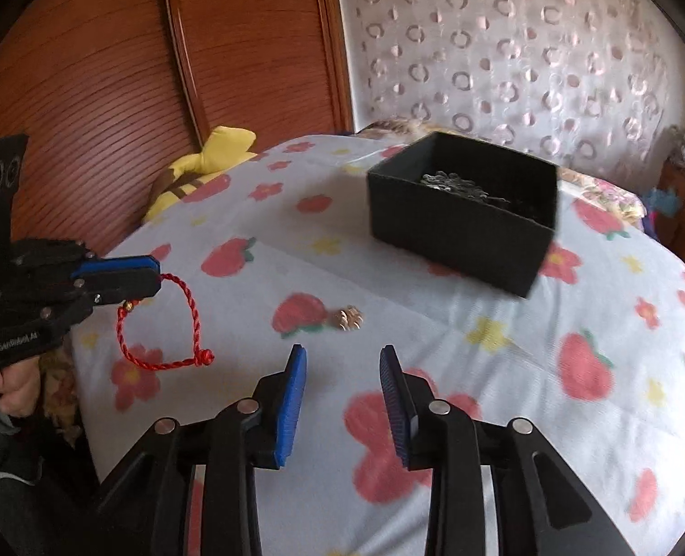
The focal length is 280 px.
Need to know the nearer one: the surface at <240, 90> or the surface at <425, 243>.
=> surface at <425, 243>
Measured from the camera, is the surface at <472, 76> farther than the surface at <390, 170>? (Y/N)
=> Y
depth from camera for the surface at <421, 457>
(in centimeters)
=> 6.3
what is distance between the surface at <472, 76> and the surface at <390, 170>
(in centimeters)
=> 189.9
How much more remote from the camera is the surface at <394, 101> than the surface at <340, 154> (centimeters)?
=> 144.8
